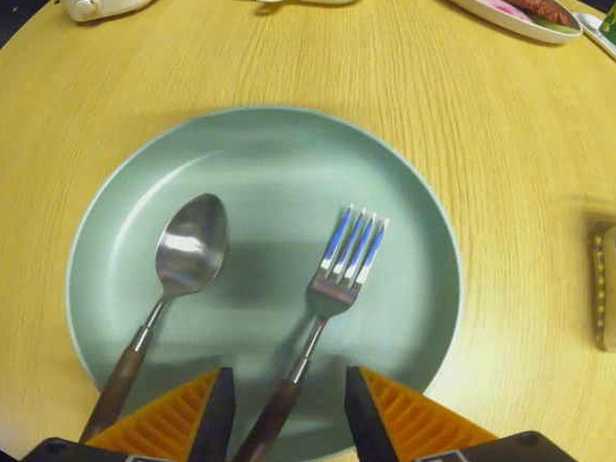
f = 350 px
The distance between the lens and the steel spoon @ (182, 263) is 176 mm.
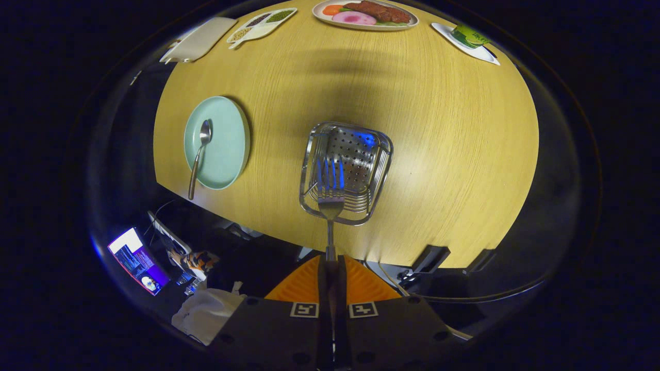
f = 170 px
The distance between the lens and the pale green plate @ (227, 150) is 267 mm.
